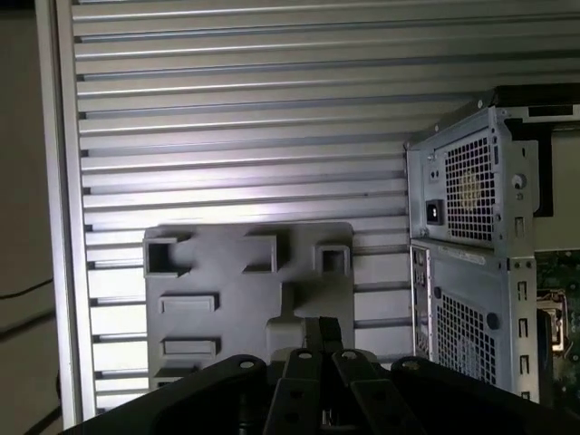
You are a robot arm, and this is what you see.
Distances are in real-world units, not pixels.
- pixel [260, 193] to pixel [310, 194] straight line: 2 inches
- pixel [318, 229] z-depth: 15 inches
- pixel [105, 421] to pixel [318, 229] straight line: 12 inches
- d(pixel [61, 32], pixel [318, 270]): 14 inches
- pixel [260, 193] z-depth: 15 inches
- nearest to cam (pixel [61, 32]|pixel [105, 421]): Pixel [105, 421]
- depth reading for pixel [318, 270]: 14 inches
